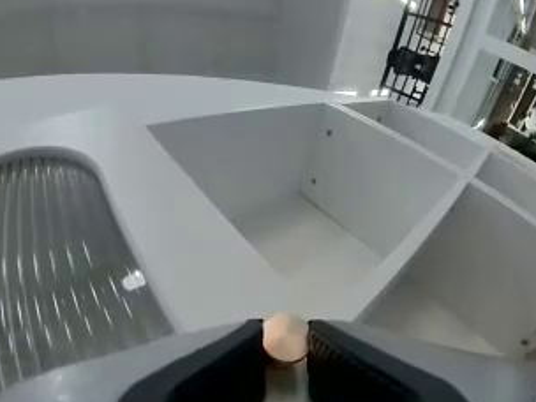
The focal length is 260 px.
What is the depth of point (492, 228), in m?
0.38
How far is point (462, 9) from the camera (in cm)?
302.5
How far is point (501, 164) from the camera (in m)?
0.56
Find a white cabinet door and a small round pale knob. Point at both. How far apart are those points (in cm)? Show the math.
White cabinet door: at (184, 251), depth ≈ 15.7 cm
Small round pale knob: at (286, 334), depth ≈ 9.0 cm
Offset across the image ≈ 6.5 cm
Depth offset = 15.7 - 9.0 = 6.7 cm
Total distance = √(offset across the image² + depth offset²) = √(6.5² + 6.7²) = 9.3 cm
